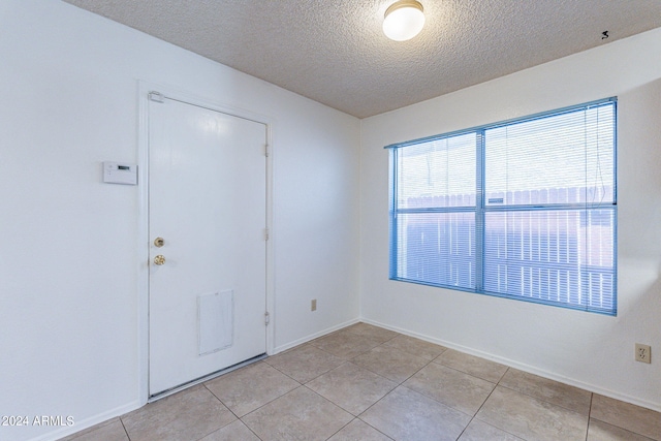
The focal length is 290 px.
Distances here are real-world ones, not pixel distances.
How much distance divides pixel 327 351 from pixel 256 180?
175cm

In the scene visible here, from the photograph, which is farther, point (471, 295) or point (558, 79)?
point (471, 295)

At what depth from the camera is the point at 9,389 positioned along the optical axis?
1.50m

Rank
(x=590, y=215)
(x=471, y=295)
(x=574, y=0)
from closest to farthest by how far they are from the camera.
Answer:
(x=574, y=0), (x=590, y=215), (x=471, y=295)

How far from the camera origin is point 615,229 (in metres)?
2.04

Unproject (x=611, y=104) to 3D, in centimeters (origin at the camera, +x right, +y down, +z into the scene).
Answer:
(203, -83, 207)

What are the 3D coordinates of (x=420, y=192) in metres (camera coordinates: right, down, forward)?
(0.99, -0.30, 3.13)

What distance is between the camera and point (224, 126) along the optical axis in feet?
7.76

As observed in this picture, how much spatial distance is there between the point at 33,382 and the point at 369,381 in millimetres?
2070

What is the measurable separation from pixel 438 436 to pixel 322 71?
8.96 ft

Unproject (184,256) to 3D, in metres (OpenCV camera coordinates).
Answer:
(-1.09, 0.27, 2.14)

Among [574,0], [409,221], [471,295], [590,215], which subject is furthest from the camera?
[409,221]

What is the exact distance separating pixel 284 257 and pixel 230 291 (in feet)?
1.98

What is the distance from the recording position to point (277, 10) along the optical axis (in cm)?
174

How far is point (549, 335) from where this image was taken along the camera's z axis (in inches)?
89.6

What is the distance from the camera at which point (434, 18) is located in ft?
5.91

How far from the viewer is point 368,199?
141 inches

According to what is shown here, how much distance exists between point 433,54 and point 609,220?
177cm

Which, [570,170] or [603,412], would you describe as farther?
[570,170]

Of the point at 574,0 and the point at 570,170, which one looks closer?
the point at 574,0

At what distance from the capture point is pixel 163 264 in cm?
204

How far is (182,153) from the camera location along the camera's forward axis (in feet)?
6.99

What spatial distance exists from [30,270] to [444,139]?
331 cm
